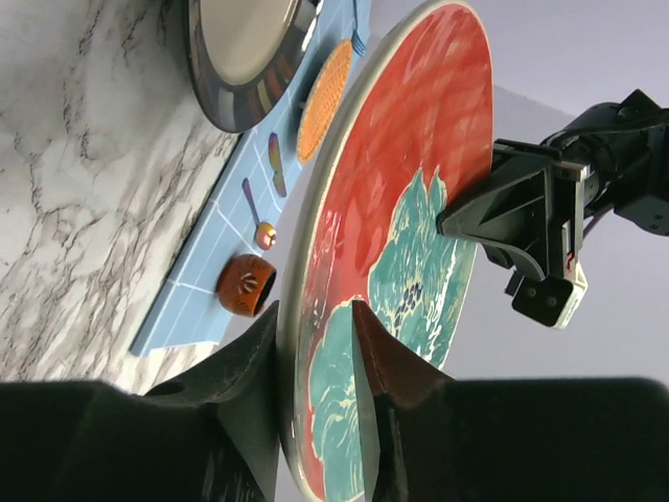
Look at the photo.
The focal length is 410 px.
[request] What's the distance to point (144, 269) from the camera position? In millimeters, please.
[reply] About 325 mm.
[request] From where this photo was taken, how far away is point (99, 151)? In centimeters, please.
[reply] Somewhere near 21.8 cm.
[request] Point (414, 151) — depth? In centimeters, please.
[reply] That's 19.1 cm.
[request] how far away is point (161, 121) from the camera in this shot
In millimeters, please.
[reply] Point (161, 121) sits about 260 mm away.
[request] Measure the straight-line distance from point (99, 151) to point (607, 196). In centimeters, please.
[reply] I get 36.9 cm.
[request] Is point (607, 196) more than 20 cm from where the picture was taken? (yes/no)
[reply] Yes.
